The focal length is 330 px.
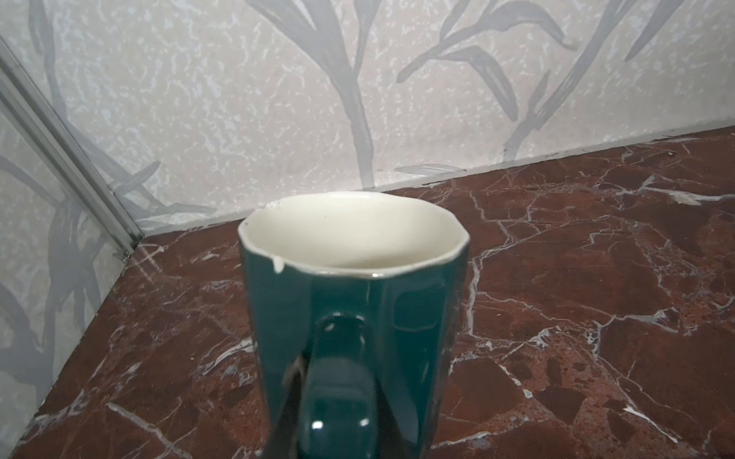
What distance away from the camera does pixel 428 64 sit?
39.9 centimetres

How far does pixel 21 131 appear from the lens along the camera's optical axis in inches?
13.87

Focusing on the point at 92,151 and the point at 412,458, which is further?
the point at 92,151

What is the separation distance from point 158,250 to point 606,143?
646 mm

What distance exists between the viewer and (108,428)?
0.28 m

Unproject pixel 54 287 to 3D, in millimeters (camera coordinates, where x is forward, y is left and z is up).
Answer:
(384, 399, -69)

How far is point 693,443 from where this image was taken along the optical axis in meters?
0.23

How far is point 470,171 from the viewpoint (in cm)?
48.9

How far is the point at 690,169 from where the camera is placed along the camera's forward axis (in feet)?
1.31

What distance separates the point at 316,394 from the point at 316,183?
43.4cm

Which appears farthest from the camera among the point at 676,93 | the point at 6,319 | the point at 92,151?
the point at 676,93

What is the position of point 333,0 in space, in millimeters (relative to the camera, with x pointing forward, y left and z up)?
(343, 38, 237)

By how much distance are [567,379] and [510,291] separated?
7.7 cm

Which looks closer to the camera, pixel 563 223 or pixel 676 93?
pixel 563 223

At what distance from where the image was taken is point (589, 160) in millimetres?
438

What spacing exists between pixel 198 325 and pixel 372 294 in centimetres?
32.1

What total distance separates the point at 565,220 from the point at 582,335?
0.429 ft

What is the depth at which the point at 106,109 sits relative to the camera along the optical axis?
1.247 feet

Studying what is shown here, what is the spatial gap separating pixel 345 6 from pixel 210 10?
149 mm

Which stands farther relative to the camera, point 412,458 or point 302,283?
point 302,283

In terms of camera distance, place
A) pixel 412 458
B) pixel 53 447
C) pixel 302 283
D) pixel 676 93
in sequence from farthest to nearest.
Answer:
pixel 676 93 > pixel 53 447 > pixel 302 283 > pixel 412 458

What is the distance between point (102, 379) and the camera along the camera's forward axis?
312mm

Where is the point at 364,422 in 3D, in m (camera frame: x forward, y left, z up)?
(0.067, 0.001, -0.035)
